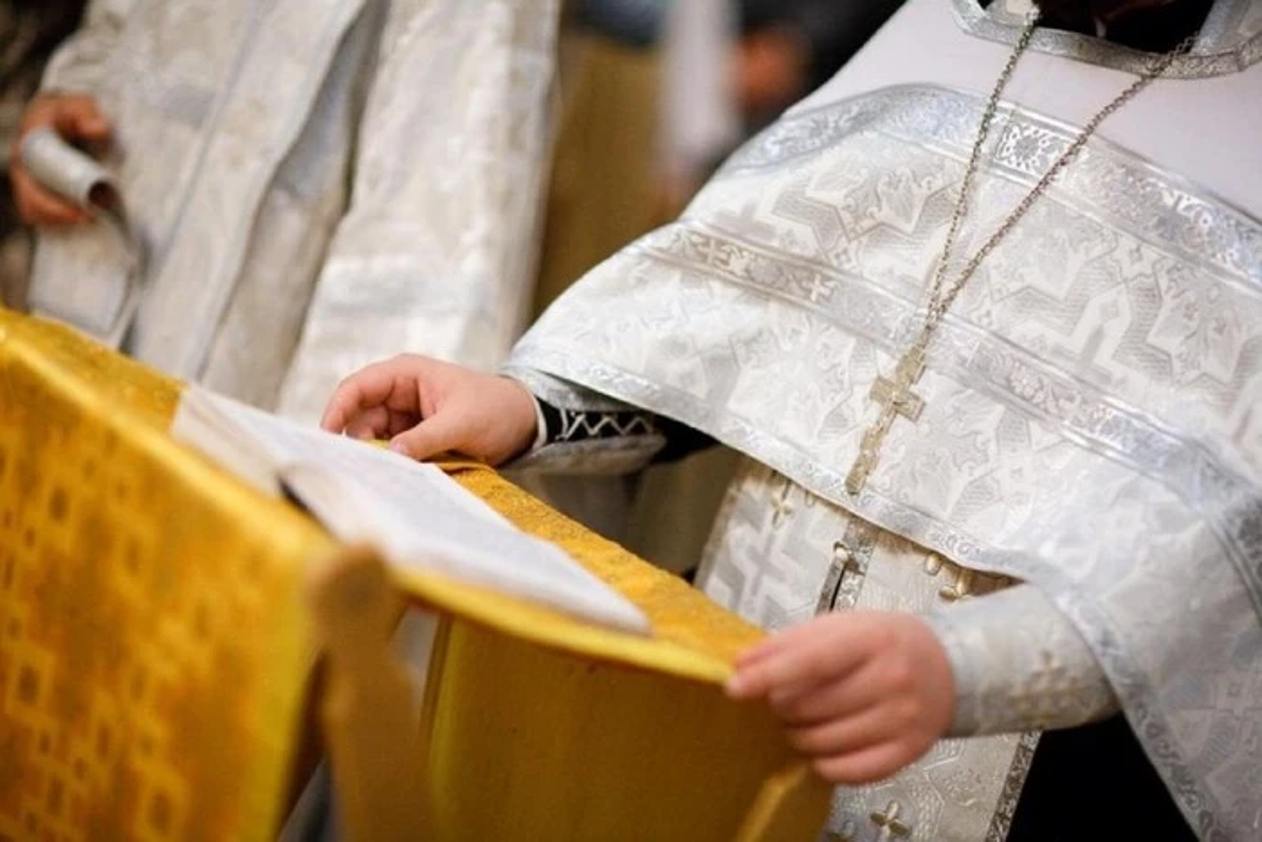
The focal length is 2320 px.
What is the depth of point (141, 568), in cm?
114.1
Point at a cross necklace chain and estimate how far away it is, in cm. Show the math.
Position in the image: (947, 291)
Endpoints: (846, 489), (1188, 38)
Size in the image = √((1188 − 846)² + (489 − 38)²) = 566 px
Actual size ≈ 35.1 cm
Distance = focal length × actual size / size in the image = 2320 × 35.1 / 566 = 143.9 cm
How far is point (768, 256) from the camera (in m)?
1.528
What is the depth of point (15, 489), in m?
1.224
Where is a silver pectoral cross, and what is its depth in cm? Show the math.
Position in the image: (891, 410)
Endpoints: (850, 493), (923, 343)
Size in the image = √((923 − 850)² + (493 − 343)²) = 167 px
Actual size ≈ 10.3 cm
Distance = focal length × actual size / size in the image = 2320 × 10.3 / 167 = 143.1 cm
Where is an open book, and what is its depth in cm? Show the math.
Position in the image: (395, 509)
Endpoints: (179, 408), (648, 624)
Size in the image = √((648 − 179)² + (624 − 408)²) = 516 px
Actual size ≈ 25.8 cm
Distance = focal length × actual size / size in the image = 2320 × 25.8 / 516 = 116.0 cm
